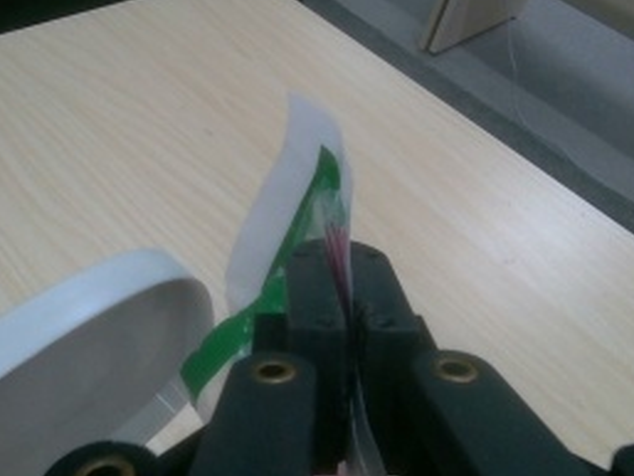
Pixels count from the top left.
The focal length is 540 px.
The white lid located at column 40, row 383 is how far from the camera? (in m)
about 0.109 metres
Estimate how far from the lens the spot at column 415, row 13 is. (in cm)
about 181.5 centimetres
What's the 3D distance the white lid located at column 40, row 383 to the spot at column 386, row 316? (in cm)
about 7.6 centimetres
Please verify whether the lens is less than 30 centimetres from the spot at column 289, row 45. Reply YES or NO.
NO
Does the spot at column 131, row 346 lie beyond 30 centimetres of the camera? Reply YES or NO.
NO
